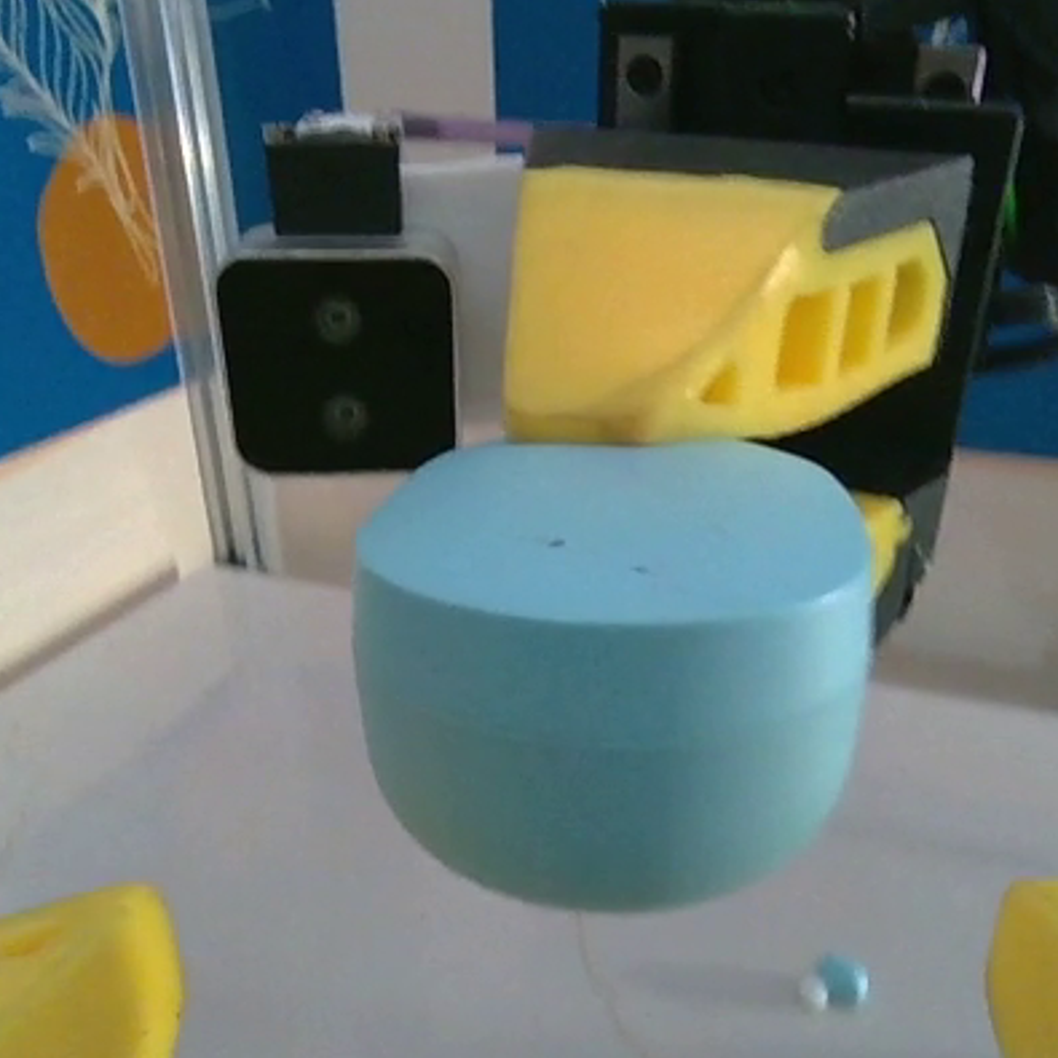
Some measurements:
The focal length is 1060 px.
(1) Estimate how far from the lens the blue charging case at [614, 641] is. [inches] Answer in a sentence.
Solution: The blue charging case at [614, 641] lies at roughly 2.6 in from the camera.
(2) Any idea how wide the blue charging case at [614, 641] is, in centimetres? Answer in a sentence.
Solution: To grasp the blue charging case at [614, 641], the gripper must open about 3.8 cm.
